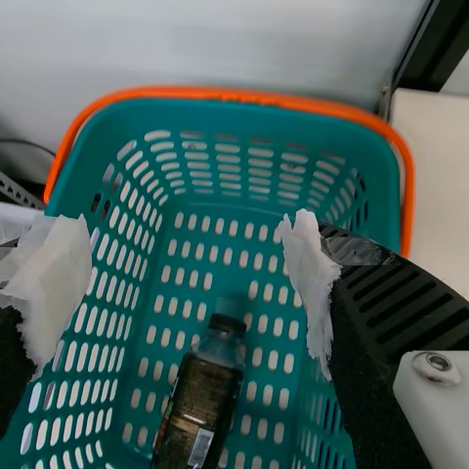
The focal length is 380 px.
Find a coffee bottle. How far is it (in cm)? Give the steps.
Pixel: (200, 401)
Edges: (176, 379), (236, 399)
Span in pixels = √((236 - 176)² + (399 - 379)²) = 63 px
Real span ≈ 6.2 cm
Distance = focal length × real span / span in pixels = 380 × 6.2 / 63 = 37.4 cm
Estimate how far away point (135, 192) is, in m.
0.413
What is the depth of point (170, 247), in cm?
49.1
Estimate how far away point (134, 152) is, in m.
0.387
